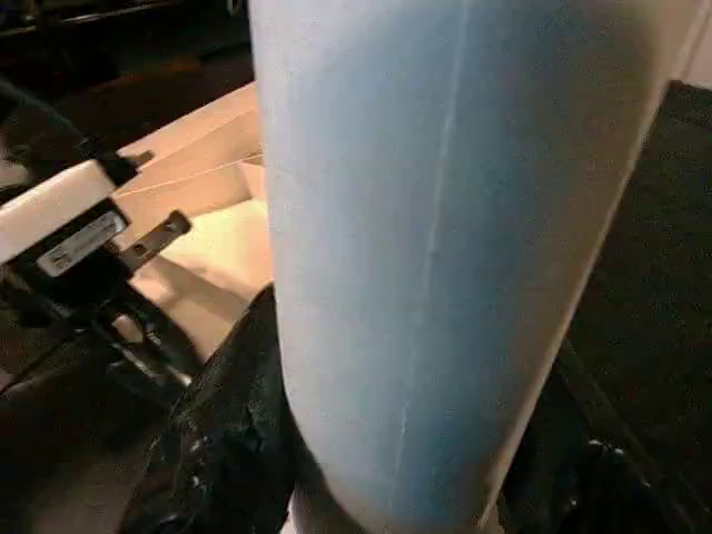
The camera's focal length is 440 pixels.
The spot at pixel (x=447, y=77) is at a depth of 3.9 cm.
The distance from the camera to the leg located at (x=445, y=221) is 4.6 cm.
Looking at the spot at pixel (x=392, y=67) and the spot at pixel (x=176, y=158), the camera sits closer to the spot at pixel (x=392, y=67).
